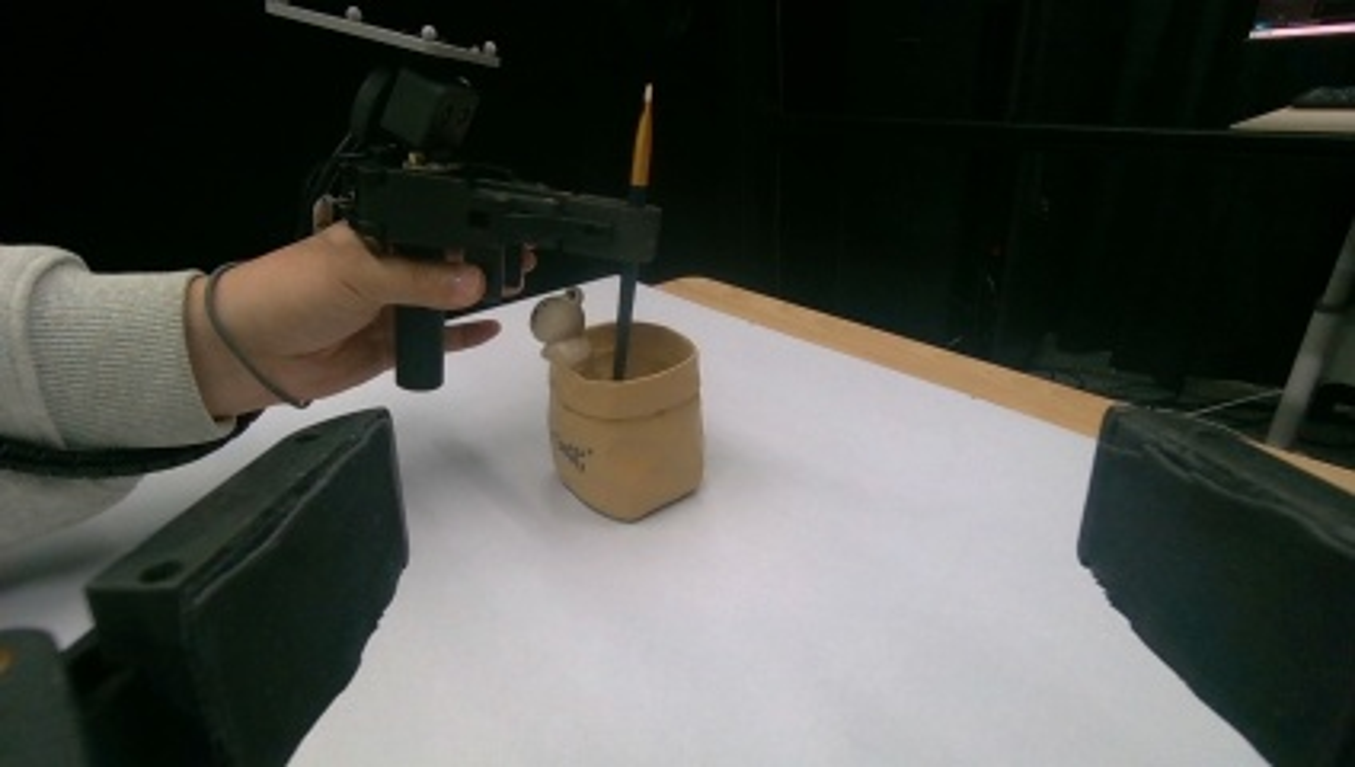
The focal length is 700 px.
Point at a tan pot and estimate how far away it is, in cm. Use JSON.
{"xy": [627, 439], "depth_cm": 32.1}
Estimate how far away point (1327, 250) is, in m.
1.578
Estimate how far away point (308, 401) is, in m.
0.333
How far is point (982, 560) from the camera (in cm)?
30.5
